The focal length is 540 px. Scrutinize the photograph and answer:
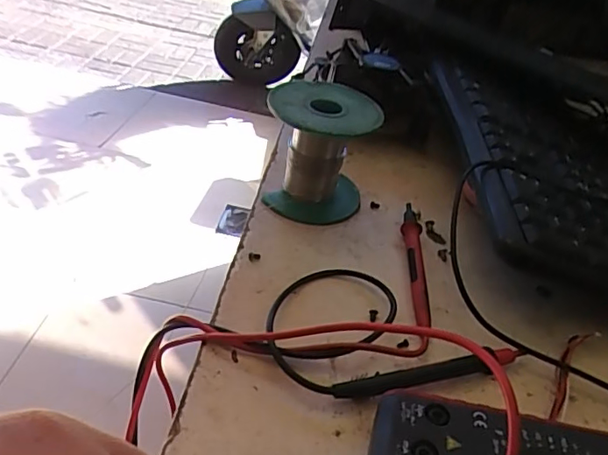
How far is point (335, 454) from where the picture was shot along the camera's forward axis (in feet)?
0.724

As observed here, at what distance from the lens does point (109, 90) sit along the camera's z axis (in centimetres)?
176.6

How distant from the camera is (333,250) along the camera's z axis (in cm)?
31.7

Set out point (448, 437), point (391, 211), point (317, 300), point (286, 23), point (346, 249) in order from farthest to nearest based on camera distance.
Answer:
point (286, 23) > point (391, 211) > point (346, 249) > point (317, 300) > point (448, 437)

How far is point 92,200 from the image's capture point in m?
1.470

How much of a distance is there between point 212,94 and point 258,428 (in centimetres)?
189.3

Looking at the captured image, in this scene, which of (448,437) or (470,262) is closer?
(448,437)

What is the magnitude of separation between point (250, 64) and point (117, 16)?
0.550 metres

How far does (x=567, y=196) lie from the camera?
0.329m

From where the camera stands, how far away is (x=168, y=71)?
2.041 metres

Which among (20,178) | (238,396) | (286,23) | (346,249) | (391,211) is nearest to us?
(238,396)

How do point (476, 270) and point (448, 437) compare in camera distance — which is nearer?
point (448, 437)

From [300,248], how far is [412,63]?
224 millimetres

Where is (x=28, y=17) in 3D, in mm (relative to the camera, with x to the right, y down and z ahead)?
(-974, -742, 1900)

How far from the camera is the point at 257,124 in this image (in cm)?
187.5

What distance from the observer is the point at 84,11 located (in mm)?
2014

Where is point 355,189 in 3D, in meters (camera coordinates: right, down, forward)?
(0.035, -0.026, 0.369)

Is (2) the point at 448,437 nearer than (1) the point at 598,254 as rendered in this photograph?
Yes

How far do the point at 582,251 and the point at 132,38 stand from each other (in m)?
2.055

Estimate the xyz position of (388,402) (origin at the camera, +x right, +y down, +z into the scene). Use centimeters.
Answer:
(3.5, 7.2, 21.9)

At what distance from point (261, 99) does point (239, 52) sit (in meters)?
0.200

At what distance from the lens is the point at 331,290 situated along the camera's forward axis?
0.963ft

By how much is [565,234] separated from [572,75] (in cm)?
48.0
